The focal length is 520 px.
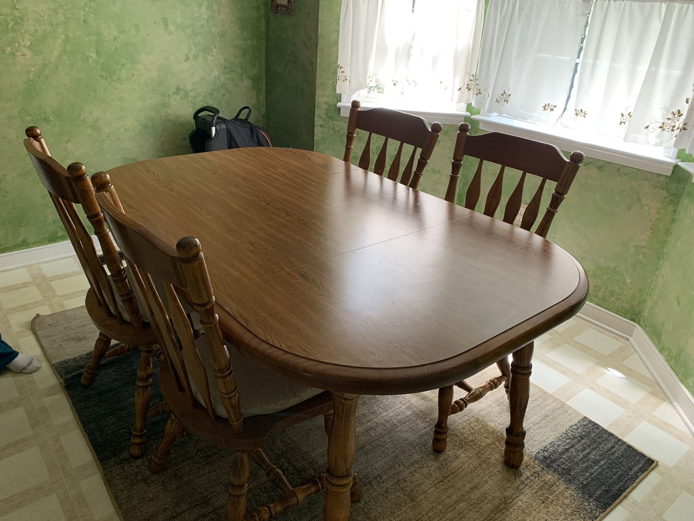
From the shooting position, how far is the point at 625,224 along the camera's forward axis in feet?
8.17

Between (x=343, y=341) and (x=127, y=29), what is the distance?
8.01 feet

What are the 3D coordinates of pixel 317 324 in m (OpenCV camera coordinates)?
(-0.06, 0.14, 1.10)

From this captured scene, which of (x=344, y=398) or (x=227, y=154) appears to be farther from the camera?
(x=227, y=154)

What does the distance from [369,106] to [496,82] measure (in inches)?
28.5

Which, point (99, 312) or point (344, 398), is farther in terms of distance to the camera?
point (99, 312)

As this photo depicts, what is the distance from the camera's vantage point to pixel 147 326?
156 cm

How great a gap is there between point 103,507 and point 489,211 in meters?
1.58

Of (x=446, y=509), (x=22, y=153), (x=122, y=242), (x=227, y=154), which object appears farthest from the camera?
(x=22, y=153)

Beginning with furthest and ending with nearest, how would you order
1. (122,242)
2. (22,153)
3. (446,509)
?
(22,153) > (446,509) > (122,242)

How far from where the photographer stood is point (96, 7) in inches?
102

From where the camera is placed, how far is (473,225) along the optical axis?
5.45ft

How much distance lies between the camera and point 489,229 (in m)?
1.64

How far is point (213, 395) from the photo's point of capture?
123 cm

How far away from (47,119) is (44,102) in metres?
0.08

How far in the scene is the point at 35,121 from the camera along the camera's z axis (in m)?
2.62

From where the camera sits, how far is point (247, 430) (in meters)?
1.20

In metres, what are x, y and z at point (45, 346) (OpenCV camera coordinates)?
(-1.28, 0.36, 2.20)

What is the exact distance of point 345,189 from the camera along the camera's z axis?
1.91m

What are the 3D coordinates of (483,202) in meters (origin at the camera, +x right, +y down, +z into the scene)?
(0.83, -0.35, 3.14)

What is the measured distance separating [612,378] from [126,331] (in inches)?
78.6

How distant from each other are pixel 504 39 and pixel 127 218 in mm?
2421

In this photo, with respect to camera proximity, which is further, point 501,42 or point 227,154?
point 501,42
